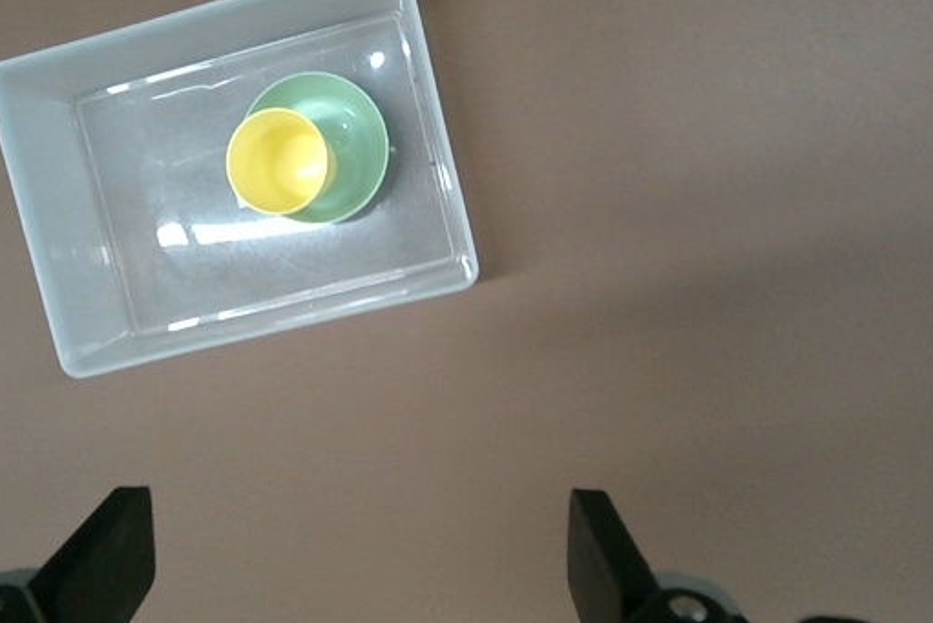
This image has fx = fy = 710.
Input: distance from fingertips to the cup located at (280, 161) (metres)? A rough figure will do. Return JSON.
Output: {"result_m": 0.43}
